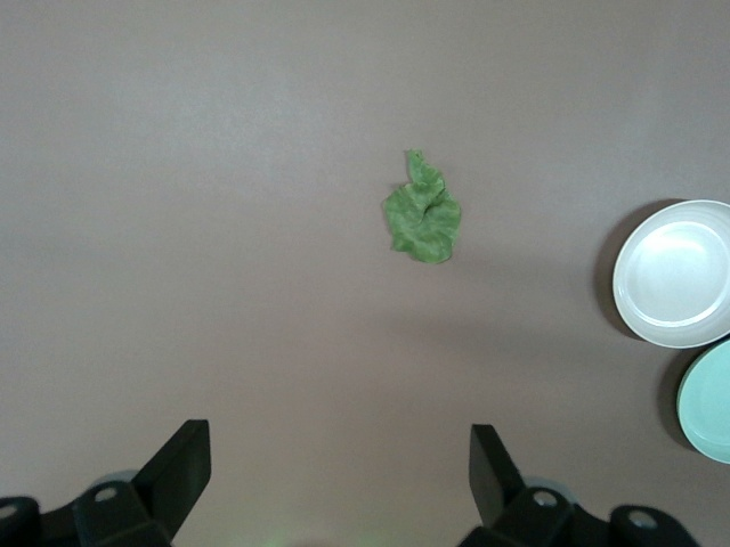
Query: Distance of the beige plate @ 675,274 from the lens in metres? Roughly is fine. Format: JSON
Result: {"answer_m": 0.59}
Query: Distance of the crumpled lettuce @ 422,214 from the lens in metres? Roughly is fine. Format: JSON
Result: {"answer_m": 0.57}
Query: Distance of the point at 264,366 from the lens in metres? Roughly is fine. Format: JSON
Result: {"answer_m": 0.64}
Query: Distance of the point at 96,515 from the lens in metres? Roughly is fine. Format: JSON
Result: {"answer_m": 0.10}
